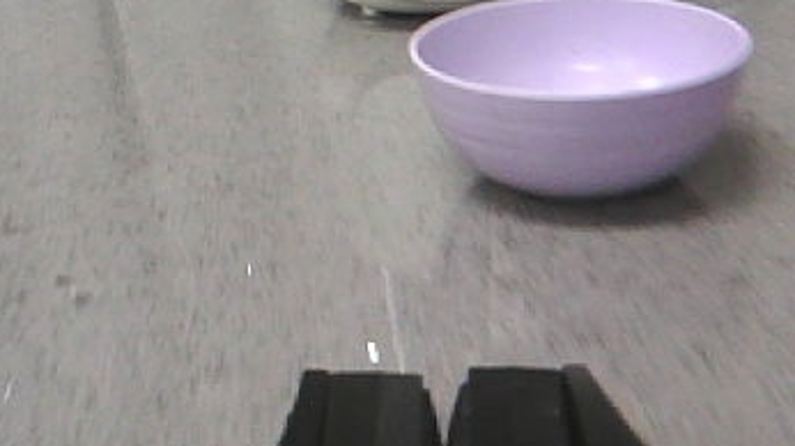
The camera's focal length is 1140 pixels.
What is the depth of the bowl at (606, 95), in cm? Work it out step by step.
Physical span ≈ 11.4 cm
Opposite edges: (423, 95), (731, 95)
Span in pixels = 731 − 423 = 308 px
Depth = focal length × physical span / span in pixels = 1140 × 11.4 / 308 = 42.2 cm
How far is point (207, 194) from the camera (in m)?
0.478
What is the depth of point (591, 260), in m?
0.405
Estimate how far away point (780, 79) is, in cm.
56.9
